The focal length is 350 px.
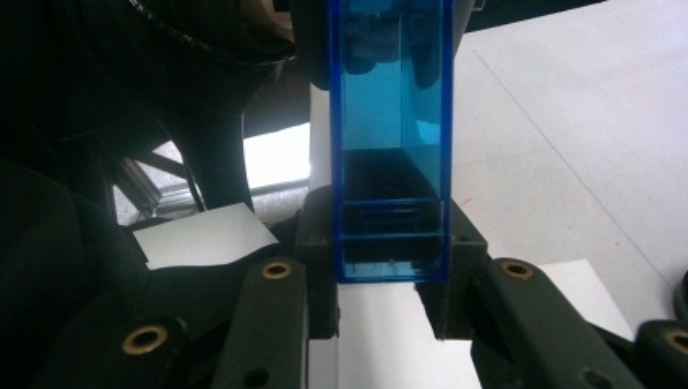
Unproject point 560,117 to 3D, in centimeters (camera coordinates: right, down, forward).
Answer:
(18.5, -6.5, 29.8)

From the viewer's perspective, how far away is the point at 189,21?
0.256 m

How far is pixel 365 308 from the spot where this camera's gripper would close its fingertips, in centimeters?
11.7

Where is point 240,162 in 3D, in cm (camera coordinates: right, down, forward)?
(-13.2, -4.0, 45.6)

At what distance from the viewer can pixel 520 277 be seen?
6.9cm

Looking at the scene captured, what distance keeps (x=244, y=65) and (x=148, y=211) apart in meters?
1.305

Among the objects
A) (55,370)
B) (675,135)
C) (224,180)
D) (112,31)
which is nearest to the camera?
(55,370)

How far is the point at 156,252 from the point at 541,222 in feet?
0.925

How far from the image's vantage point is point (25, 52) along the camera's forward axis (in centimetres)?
28.1

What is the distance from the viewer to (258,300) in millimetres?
63

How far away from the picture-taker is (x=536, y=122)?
0.300 metres

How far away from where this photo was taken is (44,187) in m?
0.243

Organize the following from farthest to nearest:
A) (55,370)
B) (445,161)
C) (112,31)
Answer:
(112,31)
(55,370)
(445,161)

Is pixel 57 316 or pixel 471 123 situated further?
pixel 471 123

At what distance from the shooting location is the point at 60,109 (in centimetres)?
33.1

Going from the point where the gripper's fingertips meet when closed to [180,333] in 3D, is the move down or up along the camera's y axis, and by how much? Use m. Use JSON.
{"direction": "down", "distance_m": 0.016}

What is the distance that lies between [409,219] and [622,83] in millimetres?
351

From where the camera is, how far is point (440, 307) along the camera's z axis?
0.264 ft

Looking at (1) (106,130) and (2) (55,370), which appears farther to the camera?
(1) (106,130)

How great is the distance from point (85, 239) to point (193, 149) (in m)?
0.180

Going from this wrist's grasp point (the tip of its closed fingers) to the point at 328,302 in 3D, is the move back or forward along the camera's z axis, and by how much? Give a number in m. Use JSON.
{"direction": "back", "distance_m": 0.032}

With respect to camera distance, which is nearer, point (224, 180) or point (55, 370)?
point (55, 370)

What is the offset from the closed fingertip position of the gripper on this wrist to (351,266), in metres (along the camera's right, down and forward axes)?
(-0.007, 0.009, -0.035)

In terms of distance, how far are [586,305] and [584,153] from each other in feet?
0.427

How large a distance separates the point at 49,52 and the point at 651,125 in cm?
49.1

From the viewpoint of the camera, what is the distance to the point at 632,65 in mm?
328

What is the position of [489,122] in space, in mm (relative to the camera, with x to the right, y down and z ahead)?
(130, -64, 313)
